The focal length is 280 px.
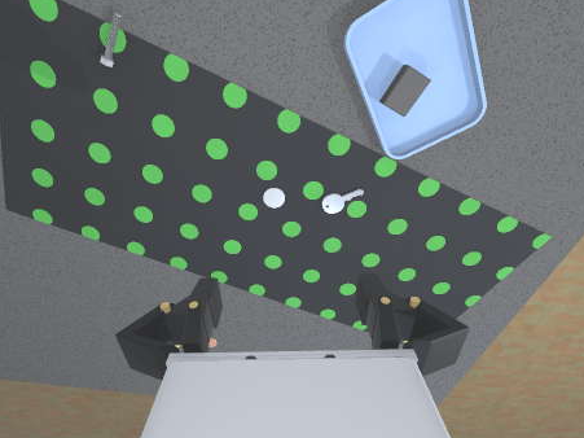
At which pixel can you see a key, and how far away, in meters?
(338, 201), 0.318 meters

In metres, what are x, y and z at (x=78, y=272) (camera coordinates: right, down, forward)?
(-0.295, 0.075, 0.373)

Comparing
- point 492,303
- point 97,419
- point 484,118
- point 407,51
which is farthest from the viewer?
point 97,419

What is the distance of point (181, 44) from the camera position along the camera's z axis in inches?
9.57

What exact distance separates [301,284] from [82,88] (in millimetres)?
324

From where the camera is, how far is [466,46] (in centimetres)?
24.7

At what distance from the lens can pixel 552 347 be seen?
1.54 metres

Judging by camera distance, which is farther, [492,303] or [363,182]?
[492,303]

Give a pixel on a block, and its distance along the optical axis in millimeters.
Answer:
(404,90), 249 millimeters

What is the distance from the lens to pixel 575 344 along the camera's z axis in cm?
152.7

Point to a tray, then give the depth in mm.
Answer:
[433, 48], 247 mm

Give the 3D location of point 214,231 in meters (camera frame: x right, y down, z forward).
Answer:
(-0.095, 0.016, 0.340)

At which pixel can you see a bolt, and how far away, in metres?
(112, 40), 0.233 metres

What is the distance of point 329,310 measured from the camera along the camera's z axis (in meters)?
0.41

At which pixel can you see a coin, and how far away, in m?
(273, 197), 0.316 m

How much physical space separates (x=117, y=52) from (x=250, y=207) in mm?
189

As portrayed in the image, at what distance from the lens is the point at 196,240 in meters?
0.35

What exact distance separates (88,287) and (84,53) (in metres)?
0.30

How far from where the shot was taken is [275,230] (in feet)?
1.11

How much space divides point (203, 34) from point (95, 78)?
11.1cm

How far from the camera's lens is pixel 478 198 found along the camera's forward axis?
32.5 cm

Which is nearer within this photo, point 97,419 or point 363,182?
point 363,182
